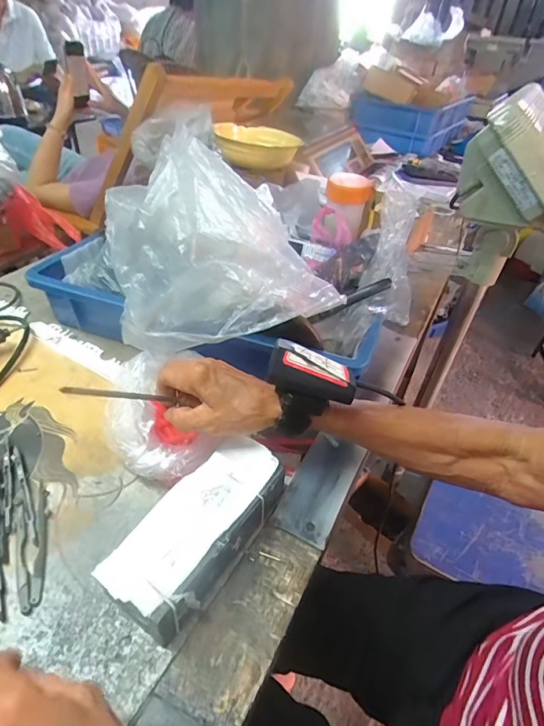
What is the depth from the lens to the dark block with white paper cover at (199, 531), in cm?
33.5
